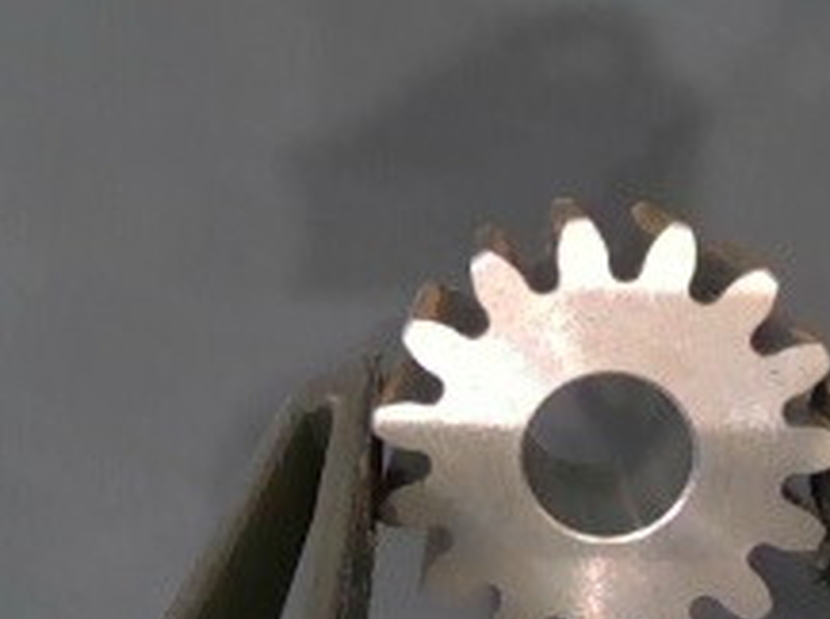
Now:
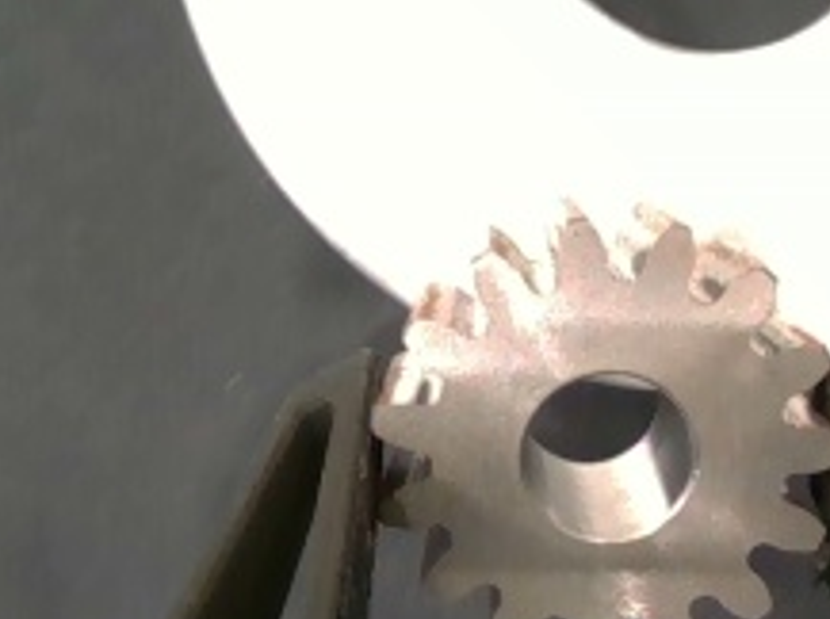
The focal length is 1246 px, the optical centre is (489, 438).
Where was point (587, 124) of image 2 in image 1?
out of view
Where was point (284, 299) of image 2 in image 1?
out of view
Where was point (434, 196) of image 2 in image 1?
out of view
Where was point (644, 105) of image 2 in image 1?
out of view
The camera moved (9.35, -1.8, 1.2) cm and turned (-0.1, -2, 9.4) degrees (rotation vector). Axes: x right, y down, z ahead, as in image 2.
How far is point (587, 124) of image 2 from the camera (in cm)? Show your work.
Same point in image 1: out of view, so can't triangulate
Estimated depth ≈ 16.4 cm
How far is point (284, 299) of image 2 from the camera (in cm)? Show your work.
Same point in image 1: out of view, so can't triangulate
Estimated depth ≈ 17.4 cm
